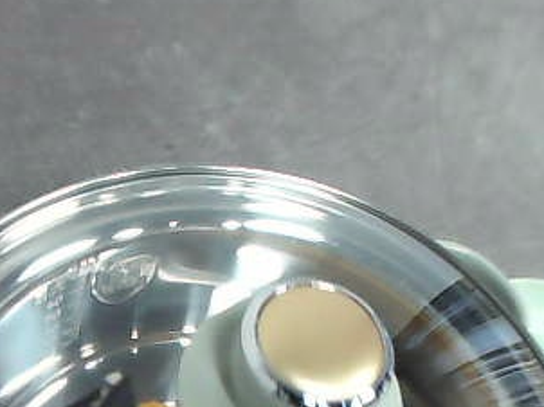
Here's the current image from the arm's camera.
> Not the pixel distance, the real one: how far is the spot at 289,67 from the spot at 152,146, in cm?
15.8 cm.
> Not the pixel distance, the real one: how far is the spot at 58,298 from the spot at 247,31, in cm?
39.7 cm.
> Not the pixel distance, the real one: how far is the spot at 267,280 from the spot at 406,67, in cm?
39.8 cm.
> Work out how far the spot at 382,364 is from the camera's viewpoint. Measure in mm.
233 mm.
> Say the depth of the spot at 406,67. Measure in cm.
70.7 cm.
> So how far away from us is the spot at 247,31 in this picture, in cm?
67.6 cm.
